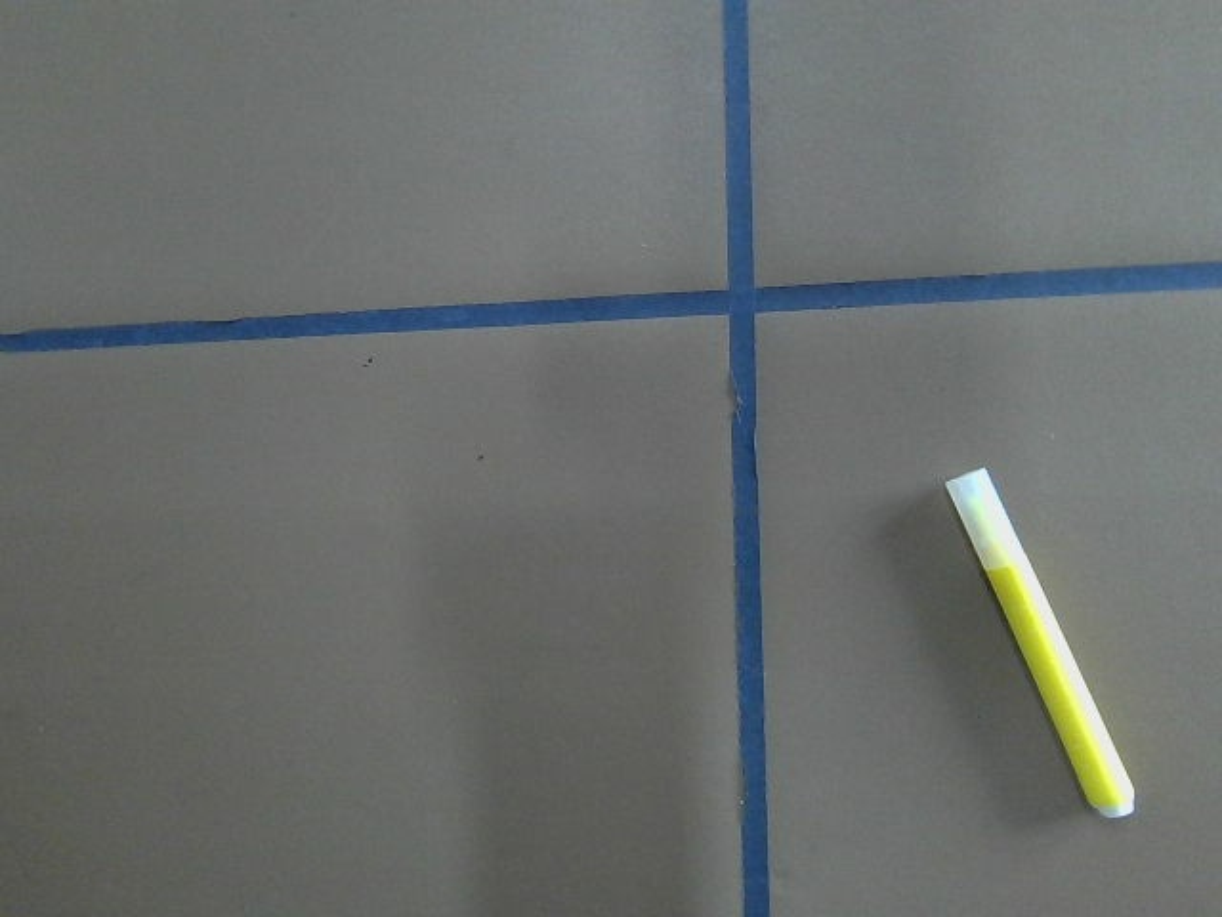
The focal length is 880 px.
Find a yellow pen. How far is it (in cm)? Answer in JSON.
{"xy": [1041, 646], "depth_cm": 32.1}
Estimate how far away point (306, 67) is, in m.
0.389
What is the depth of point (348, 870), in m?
0.368
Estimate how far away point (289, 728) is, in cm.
37.5
